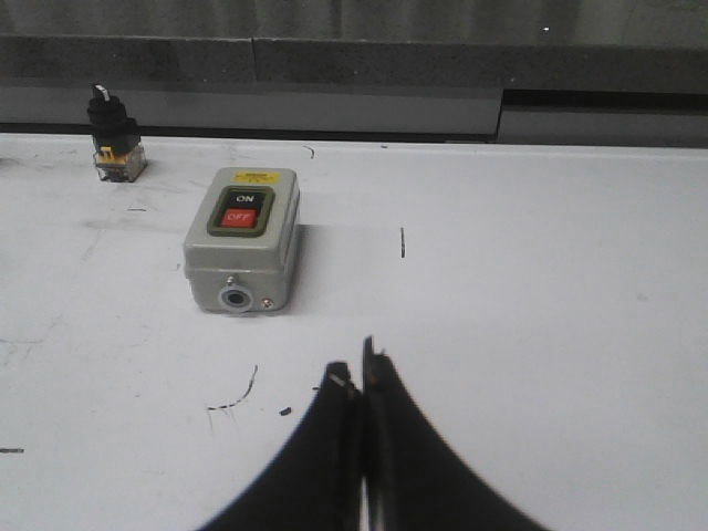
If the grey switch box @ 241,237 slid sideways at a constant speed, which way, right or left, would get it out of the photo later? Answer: right
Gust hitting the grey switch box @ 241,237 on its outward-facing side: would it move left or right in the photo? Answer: right
